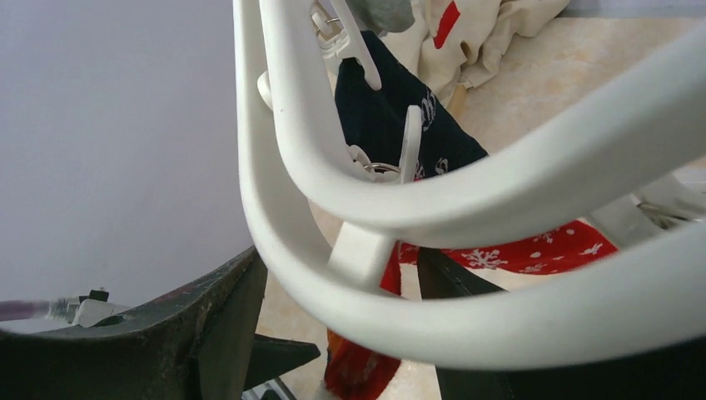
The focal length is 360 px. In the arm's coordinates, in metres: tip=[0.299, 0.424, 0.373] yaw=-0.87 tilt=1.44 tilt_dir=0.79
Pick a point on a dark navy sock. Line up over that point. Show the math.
Dark navy sock: pixel (371, 110)
Where the gripper would land: (524, 357)
Offset right in the image ≈ 0.019 m (as if seen from straight overhead; perspective puts the point's pixel left of the landing spot)
Offset up in the image ≈ 0.066 m
Image right, in the arm's axes = (cos(yaw), sin(yaw)) = (cos(-0.87), sin(-0.87)) = (0.645, -0.764)
Image up, in the arm's axes = (-sin(yaw), cos(yaw)) = (0.764, 0.645)
Move = offset right × image right + offset up × image up = 0.019 × (0.645, -0.764) + 0.066 × (0.764, 0.645) = (0.063, 0.028) m
Target = tip + move = (0.299, 0.424) + (0.063, 0.028) = (0.362, 0.452) m
Length of the move = √(0.063² + 0.028²) = 0.069 m
Lined up to begin with (within 0.02 m)? 0.069 ≥ 0.02, so no
